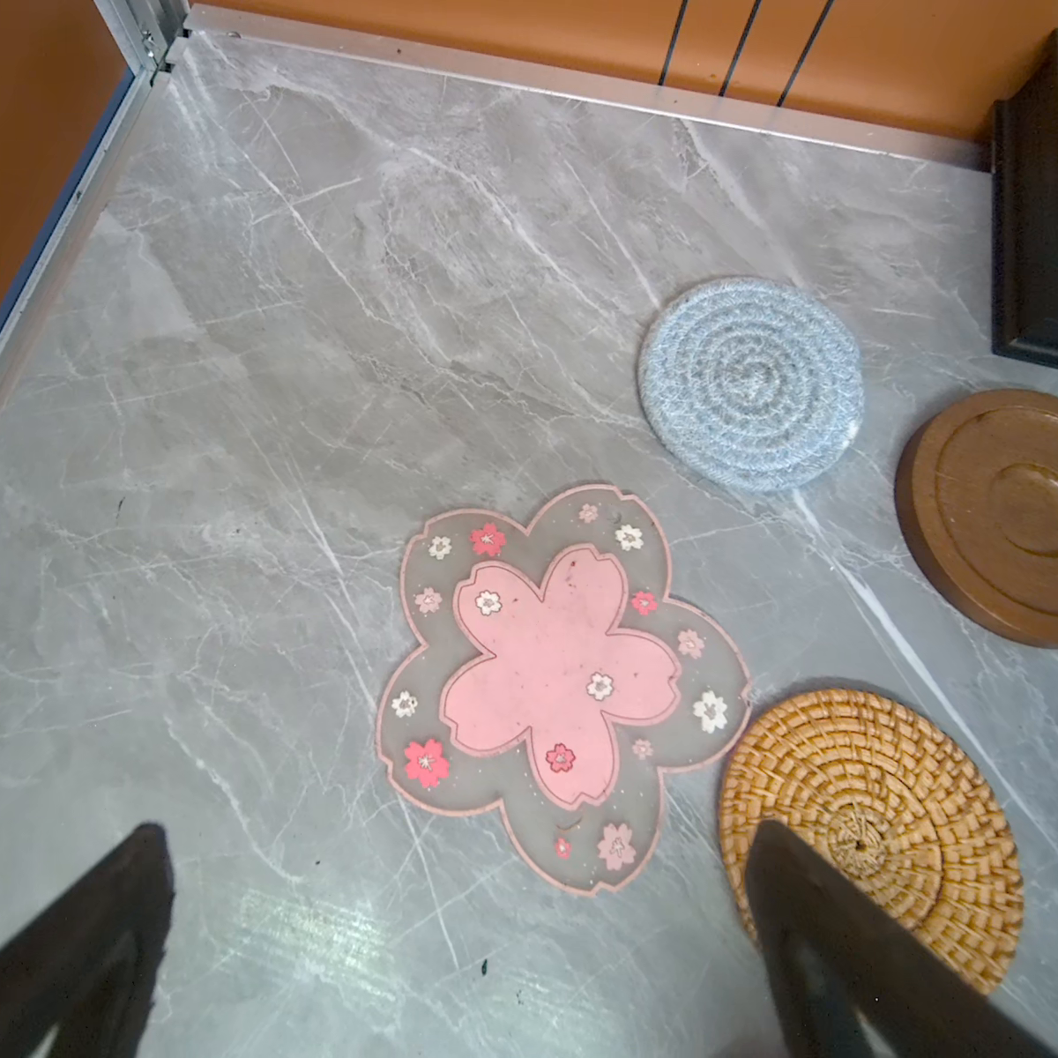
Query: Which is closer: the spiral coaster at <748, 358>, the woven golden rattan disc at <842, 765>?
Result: Looks like the woven golden rattan disc.
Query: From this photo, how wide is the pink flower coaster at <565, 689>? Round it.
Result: roughly 6 inches
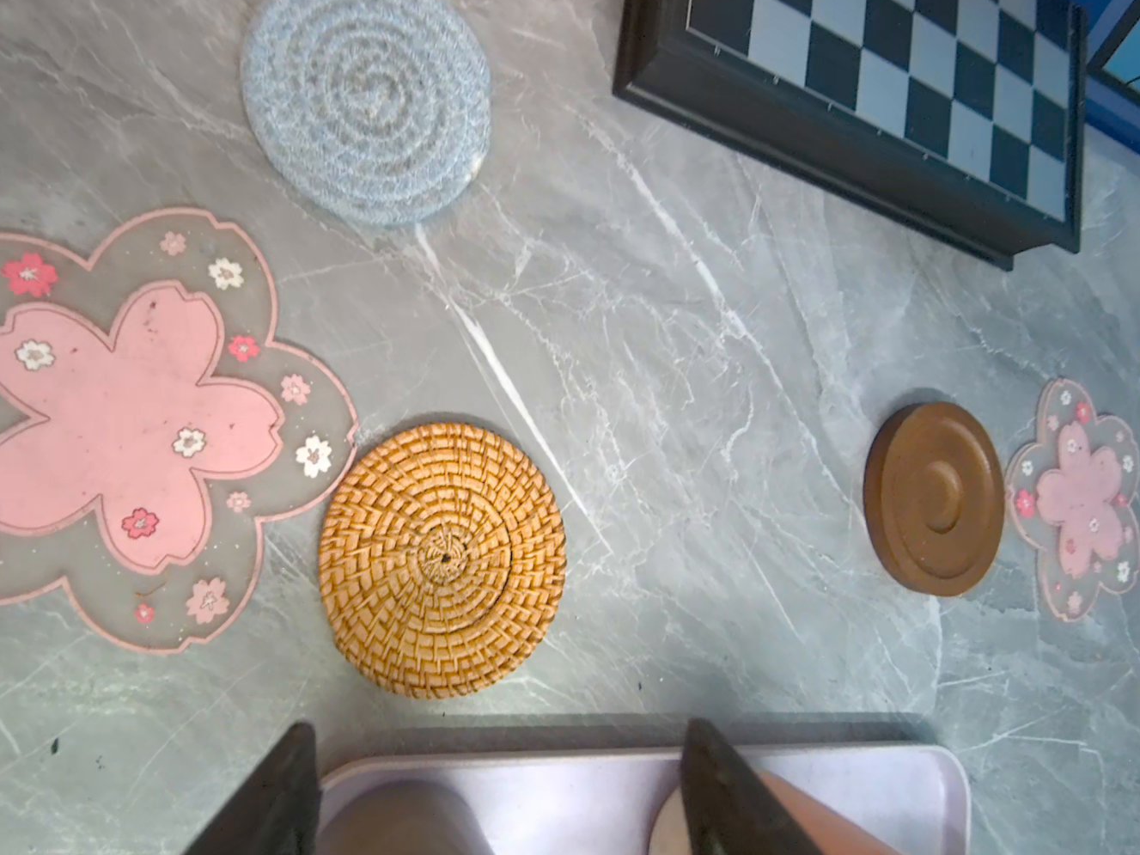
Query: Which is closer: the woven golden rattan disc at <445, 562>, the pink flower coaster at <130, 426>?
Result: Looks like the pink flower coaster.
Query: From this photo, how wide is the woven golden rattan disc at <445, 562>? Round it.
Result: roughly 4 inches
